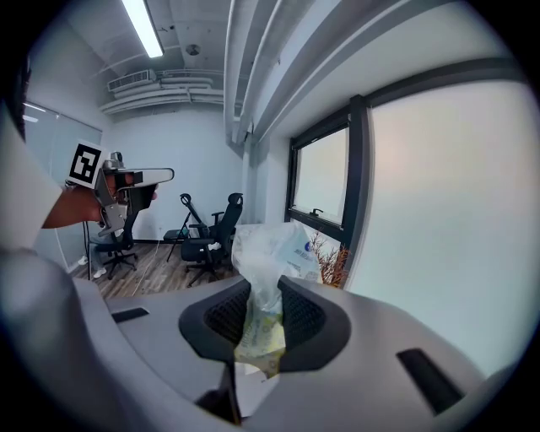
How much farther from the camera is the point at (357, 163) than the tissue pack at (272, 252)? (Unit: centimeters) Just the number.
51.1
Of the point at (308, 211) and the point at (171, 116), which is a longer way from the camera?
point at (171, 116)
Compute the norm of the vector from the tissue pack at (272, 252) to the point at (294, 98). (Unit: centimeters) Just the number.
116.4
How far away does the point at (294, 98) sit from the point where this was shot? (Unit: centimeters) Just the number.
77.4
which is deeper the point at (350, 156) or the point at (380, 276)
point at (350, 156)
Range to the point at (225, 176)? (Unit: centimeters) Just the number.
229.3
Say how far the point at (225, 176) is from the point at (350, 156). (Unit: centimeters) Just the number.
212.3
